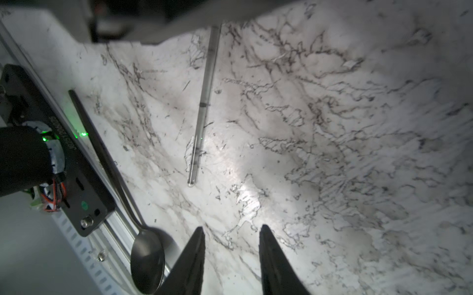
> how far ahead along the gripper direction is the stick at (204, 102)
about 71 mm
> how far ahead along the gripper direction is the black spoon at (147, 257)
about 38 mm
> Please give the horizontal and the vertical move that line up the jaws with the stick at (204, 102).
left by 18 mm, then up by 54 mm
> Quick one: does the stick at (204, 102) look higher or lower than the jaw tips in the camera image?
higher
